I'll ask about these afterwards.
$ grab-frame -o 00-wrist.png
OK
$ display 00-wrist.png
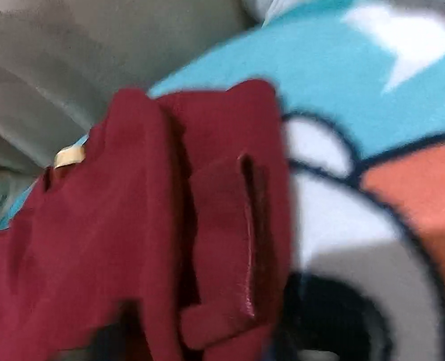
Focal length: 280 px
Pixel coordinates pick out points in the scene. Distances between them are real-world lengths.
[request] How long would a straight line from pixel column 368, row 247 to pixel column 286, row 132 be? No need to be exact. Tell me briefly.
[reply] About 7 cm apart.
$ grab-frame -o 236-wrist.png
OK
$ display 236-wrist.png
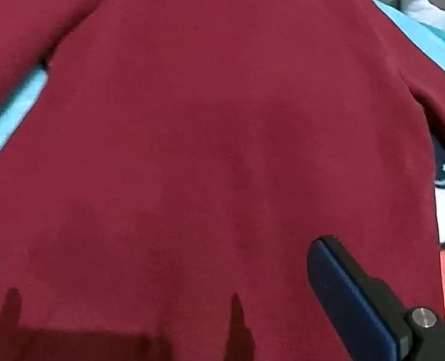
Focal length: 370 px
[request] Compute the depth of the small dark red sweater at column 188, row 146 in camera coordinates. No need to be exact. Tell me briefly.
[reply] 23 cm or so.
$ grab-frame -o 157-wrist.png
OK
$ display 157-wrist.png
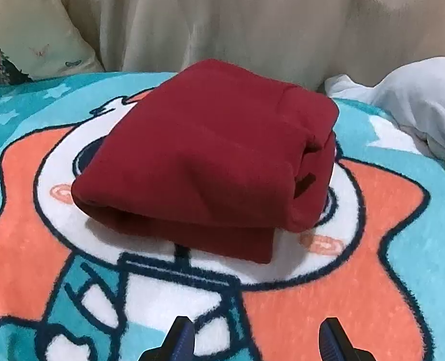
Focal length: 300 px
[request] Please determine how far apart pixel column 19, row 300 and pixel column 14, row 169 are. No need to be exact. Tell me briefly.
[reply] About 19 cm, straight-line.
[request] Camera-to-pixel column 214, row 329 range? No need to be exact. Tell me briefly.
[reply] Somewhere near 18 cm.
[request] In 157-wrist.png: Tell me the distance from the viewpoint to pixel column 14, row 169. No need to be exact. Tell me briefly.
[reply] 30 cm from the camera.
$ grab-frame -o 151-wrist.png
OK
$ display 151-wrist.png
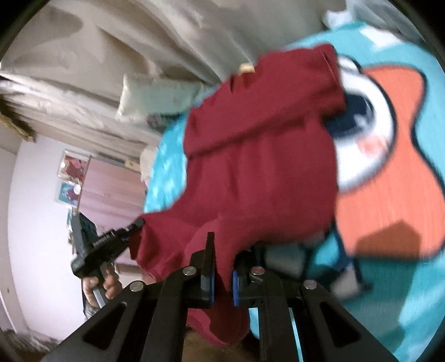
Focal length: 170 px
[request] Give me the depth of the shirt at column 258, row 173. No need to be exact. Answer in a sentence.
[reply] It's about 20 cm away.
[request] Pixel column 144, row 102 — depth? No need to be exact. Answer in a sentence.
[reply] That's 45 cm.
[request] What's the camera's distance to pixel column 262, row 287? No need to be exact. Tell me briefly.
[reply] Somewhere near 7 cm.
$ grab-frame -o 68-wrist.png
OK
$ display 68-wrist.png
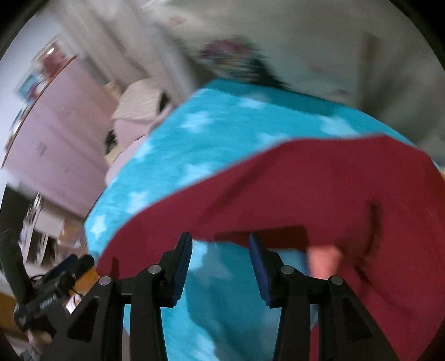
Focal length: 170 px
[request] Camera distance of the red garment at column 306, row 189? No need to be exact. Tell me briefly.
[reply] 16 cm or so.
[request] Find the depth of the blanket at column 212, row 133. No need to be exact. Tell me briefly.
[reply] Approximately 25 cm.
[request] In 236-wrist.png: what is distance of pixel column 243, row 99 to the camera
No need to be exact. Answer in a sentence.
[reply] Pixel column 243, row 99 sits about 26 cm away.
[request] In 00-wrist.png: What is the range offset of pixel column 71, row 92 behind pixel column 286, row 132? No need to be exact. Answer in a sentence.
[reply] The gap is 13 cm.
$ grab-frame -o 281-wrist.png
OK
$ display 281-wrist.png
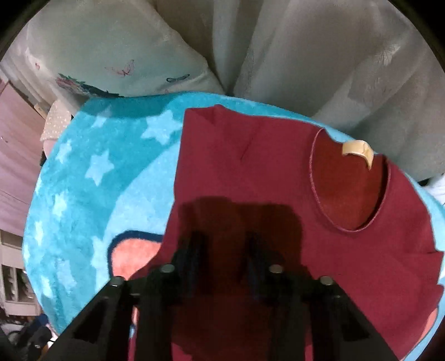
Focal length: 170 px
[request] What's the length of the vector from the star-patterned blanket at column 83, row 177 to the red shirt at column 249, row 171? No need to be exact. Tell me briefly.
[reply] Around 22 cm.
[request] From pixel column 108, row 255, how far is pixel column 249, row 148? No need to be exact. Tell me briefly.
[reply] Best guess: 18 cm.
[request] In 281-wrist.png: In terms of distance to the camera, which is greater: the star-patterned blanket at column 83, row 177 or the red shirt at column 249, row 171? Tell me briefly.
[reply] The star-patterned blanket, by depth.
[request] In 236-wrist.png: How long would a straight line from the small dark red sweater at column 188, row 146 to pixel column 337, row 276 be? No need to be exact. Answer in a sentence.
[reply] They're about 15 cm apart.
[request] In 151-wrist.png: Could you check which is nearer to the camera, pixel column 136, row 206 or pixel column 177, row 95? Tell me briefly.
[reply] Going with pixel column 177, row 95.
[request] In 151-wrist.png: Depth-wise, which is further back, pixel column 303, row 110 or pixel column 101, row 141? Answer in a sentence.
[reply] Pixel column 101, row 141 is deeper.
